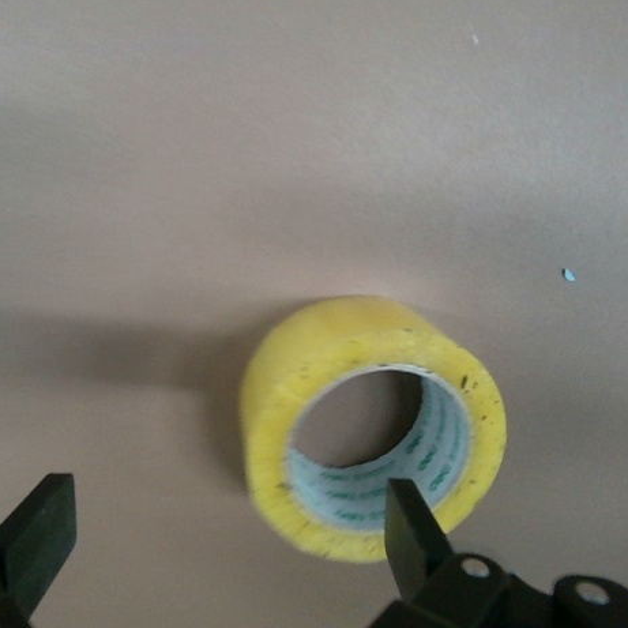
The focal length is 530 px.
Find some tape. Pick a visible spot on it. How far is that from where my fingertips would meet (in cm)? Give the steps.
Where the fingertips would meet: at (231, 506), depth ≈ 16.4 cm
Tape: at (324, 508), depth ≈ 22.9 cm
Forward = object depth - fingertip depth = 22.9 - 16.4 = 6.5 cm
Right of the fingertips ≈ 3.7 cm
Down from the fingertips ≈ 2.5 cm
Distance = √(forward² + right² + down²) = √(6.5² + 3.7² + 2.5²) = 7.9 cm
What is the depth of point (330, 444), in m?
0.260
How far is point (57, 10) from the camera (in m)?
0.196
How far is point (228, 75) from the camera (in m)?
0.208
